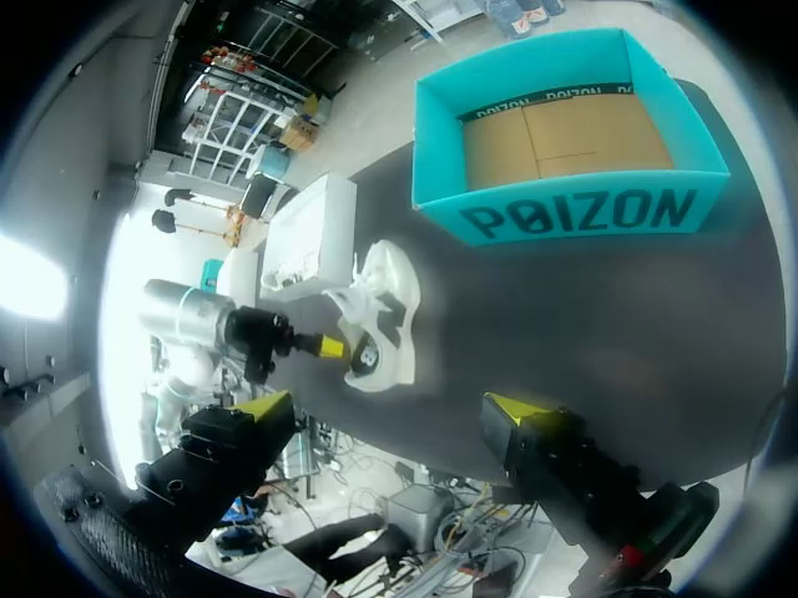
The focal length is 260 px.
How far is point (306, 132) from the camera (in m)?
2.669
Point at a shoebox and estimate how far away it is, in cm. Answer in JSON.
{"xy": [555, 136], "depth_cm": 31.9}
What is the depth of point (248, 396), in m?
2.862
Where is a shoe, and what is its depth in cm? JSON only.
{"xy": [378, 308], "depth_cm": 45.1}
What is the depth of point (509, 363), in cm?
36.0
